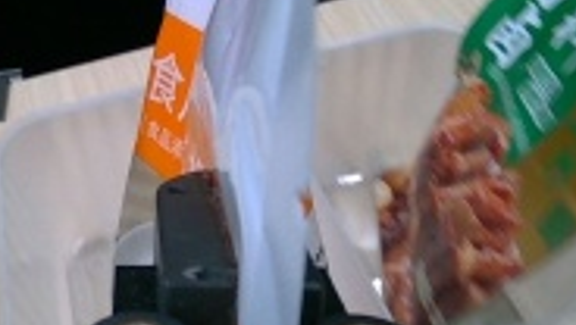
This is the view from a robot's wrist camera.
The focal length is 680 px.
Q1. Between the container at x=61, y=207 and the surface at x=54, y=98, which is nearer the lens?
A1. the container at x=61, y=207

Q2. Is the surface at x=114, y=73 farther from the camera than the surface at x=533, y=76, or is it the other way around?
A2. the surface at x=114, y=73

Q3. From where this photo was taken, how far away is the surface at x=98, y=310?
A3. 34 centimetres

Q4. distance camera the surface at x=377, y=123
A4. 39 centimetres

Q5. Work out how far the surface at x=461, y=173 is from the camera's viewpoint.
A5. 30 centimetres

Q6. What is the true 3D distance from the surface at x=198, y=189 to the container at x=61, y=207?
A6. 25 centimetres

